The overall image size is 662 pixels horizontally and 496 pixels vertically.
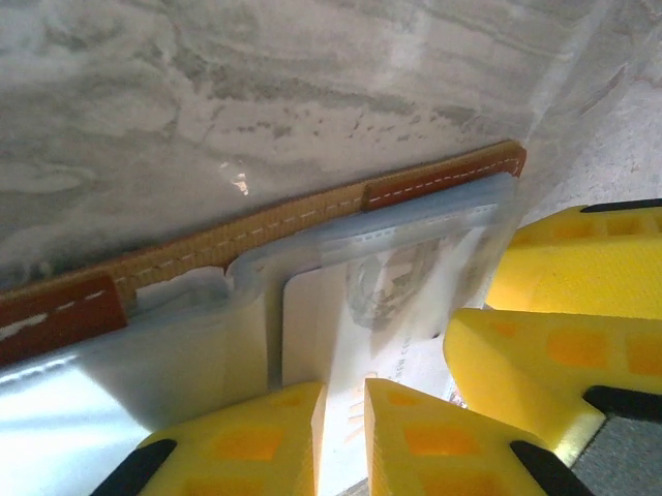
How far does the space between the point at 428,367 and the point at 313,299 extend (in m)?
0.056

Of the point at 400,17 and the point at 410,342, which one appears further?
the point at 410,342

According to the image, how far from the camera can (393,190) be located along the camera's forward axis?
0.258 feet

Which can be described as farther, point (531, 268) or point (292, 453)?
point (531, 268)

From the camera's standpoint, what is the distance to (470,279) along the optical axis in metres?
0.101

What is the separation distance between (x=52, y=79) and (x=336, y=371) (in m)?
0.070

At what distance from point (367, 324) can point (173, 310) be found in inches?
1.62

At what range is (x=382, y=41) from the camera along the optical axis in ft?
0.211

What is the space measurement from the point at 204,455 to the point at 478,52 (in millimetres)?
87

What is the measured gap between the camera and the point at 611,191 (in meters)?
0.188

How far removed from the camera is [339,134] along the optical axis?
0.224 feet

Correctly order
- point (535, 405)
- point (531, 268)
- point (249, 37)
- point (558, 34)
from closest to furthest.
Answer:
point (249, 37), point (535, 405), point (558, 34), point (531, 268)

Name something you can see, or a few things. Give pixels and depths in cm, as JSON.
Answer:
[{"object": "plain thin rectangular whitish card", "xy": [306, 320], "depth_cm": 7.4}]

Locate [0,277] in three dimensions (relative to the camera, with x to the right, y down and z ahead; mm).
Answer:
(-39, 3, 47)

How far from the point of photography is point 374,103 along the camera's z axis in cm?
7.0

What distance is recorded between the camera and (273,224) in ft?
0.216

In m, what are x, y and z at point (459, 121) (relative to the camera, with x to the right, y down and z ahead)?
(0.027, -0.028, 0.087)

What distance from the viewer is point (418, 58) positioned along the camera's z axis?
7.1 cm
